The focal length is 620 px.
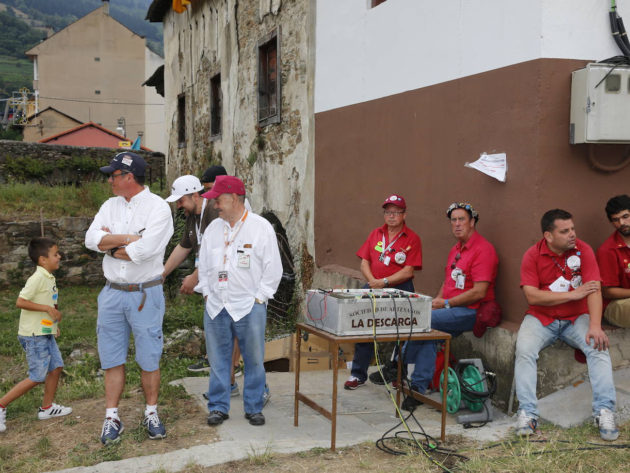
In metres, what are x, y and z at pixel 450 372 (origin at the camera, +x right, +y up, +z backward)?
(1.02, -1.02, -4.68)

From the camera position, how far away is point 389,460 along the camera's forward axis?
3895 mm

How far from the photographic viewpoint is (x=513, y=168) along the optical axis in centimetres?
484

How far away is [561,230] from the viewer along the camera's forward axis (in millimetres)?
4290

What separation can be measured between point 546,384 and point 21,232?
11.9 meters

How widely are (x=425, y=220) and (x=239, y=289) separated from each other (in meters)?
2.26

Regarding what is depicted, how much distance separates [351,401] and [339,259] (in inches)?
109

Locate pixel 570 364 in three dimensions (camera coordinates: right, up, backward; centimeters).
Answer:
(187, -94, -456)

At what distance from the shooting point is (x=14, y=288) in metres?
13.1

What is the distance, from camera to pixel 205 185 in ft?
18.6

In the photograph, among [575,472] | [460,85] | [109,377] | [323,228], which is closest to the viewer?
[575,472]

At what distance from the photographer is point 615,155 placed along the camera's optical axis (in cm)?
477

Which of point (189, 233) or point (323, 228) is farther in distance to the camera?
point (323, 228)

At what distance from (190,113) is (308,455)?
11497 millimetres

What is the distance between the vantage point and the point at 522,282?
4.48 m

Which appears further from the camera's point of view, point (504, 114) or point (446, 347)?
point (504, 114)

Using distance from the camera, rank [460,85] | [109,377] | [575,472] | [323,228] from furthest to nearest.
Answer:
[323,228], [460,85], [109,377], [575,472]

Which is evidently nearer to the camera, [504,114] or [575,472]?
[575,472]

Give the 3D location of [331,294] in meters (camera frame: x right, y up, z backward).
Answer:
(0.11, -0.40, -4.23)

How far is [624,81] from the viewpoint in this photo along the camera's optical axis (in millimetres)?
4504

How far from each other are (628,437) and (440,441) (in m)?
1.19

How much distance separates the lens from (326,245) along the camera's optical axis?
26.4ft

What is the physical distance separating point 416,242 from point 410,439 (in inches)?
73.2
